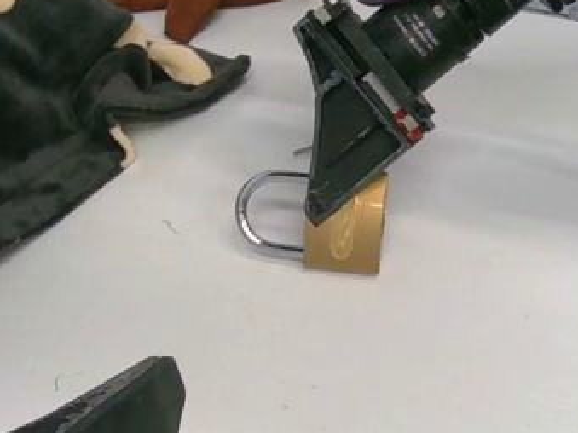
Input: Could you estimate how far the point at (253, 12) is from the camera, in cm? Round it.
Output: approximately 73 cm
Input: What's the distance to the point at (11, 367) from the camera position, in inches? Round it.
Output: approximately 18 in
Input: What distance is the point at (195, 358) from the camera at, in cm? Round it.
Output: approximately 45 cm
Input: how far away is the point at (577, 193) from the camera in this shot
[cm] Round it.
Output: approximately 52 cm
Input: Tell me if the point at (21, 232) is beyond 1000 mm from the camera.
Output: no
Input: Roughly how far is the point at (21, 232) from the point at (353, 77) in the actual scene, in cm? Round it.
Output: approximately 25 cm
